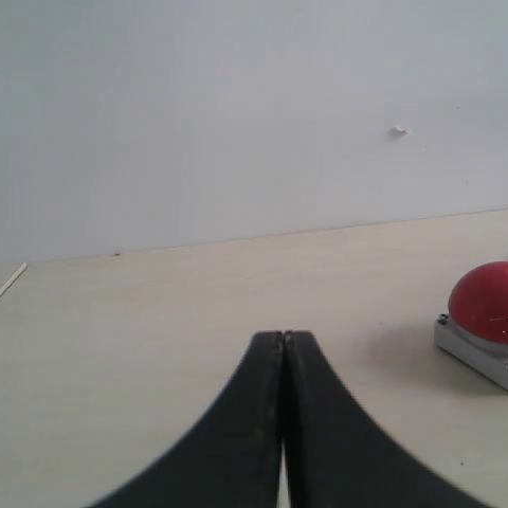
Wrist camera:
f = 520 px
Q1. left/right distance from the fingertips to the button at 507,307
[A] left by 6.7 inches
[B] right by 6.7 inches
A1. B

Q2. By how much should the gripper move forward to bring its tips level with the button at 507,307?
[A] 17.9 inches
[B] 10.0 inches
A2. B

